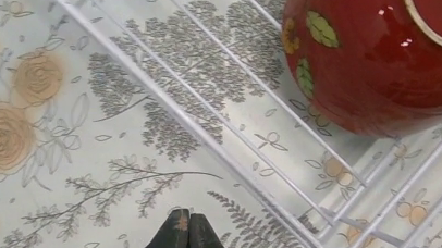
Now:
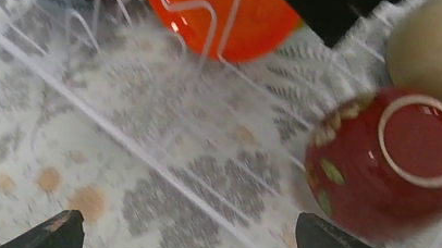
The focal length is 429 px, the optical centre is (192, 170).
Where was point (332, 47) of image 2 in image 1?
moved
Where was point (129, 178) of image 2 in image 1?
[94, 37]
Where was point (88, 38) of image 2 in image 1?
out of view
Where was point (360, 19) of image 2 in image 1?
moved
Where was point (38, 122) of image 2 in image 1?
out of view
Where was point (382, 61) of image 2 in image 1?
out of view
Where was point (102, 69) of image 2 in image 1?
out of view
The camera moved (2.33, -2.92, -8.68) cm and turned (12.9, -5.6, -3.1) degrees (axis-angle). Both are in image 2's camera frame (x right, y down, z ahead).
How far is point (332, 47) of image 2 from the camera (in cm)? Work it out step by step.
In image 1: it moved, so can't triangulate
Depth ≈ 20.2 cm
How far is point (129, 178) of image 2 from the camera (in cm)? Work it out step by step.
In image 1: (94, 37)
Lens distortion: small
With the camera's turn undone = (94, 37) rotated by (-12.9, 5.6, 3.1) degrees = (145, 135)
Parallax in y = 135 - 178 = -43 px
Pixels from centre = 135 - 170 = -35 px
Depth = (focal length · move down - pixels from centre · move ahead) / parallax = (429 · (-2.92) - (-35) · (-8.68)) / (-43) = (-1252.68 - 303.8) / (-43) = -1556.48 / (-43) = 36.2 cm
